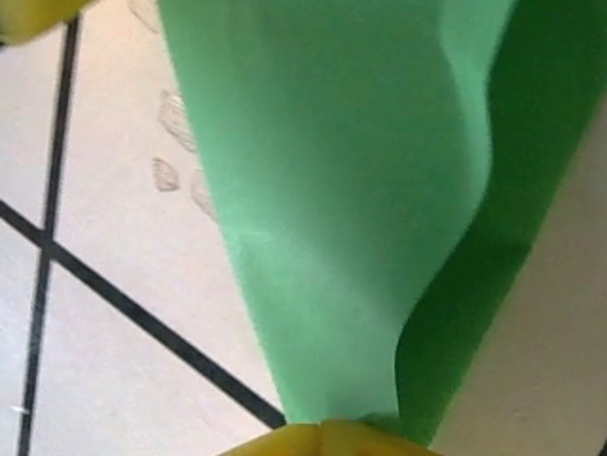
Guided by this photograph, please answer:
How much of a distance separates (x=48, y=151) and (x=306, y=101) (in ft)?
0.21

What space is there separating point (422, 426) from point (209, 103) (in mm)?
50

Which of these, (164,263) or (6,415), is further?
(6,415)

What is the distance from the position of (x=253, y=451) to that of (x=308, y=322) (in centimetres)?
1.9

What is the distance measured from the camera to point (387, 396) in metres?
0.09

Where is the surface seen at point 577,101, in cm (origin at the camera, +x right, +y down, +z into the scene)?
(2.8, -1.3, 7.6)

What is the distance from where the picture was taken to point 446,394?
91mm

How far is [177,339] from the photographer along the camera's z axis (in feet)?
0.41

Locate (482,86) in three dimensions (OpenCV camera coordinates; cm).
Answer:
(1.9, -1.5, 7.8)

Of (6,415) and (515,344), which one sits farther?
(6,415)

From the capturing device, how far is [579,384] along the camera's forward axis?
8.4cm

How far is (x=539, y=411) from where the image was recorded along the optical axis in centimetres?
8.8

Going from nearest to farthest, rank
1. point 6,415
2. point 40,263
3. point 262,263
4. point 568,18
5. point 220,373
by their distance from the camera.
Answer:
point 568,18
point 262,263
point 220,373
point 40,263
point 6,415

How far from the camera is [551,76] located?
0.08m

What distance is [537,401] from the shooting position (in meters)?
0.09

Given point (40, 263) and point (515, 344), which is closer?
point (515, 344)

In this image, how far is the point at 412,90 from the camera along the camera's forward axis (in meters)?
0.08

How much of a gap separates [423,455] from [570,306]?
0.02 metres

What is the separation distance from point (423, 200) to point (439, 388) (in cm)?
2.3

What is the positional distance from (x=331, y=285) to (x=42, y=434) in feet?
0.31

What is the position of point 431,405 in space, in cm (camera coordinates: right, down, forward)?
(1.5, 2.1, 9.1)

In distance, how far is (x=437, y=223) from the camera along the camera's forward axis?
8.4 cm

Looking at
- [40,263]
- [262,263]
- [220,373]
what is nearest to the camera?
[262,263]
